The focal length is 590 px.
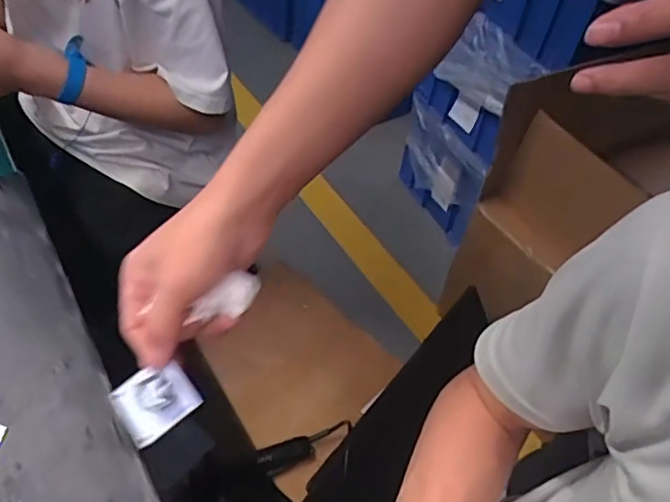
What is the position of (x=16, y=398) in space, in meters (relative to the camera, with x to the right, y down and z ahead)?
(-0.250, 0.116, 0.451)

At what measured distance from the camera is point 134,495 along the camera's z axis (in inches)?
16.13

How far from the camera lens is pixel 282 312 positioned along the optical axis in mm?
1158

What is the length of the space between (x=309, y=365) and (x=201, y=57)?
0.63 meters

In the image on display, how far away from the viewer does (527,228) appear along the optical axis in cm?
109.8

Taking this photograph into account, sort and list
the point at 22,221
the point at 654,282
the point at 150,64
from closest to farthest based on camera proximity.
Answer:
the point at 654,282, the point at 22,221, the point at 150,64

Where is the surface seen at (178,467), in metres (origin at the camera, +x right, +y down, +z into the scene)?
(-0.254, 0.351, 0.946)

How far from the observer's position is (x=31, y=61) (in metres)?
0.61

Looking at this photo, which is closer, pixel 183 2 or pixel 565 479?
pixel 565 479

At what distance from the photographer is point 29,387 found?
46.0 cm

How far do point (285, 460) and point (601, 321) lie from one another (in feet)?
2.52

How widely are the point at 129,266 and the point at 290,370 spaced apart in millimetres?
734

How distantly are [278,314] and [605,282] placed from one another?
905 mm

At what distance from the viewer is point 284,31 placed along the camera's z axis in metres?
2.05

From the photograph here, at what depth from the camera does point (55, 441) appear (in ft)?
1.42

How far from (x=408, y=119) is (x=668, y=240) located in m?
1.34

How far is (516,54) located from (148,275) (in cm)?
100.0

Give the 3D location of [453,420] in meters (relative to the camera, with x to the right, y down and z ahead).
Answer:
(0.086, 0.125, 0.443)

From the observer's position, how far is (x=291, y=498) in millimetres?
926

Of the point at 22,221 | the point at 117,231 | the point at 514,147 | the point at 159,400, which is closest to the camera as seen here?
the point at 159,400

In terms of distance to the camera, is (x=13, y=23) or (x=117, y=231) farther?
(x=117, y=231)

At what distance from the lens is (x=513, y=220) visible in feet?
3.62

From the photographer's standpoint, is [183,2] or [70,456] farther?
[183,2]
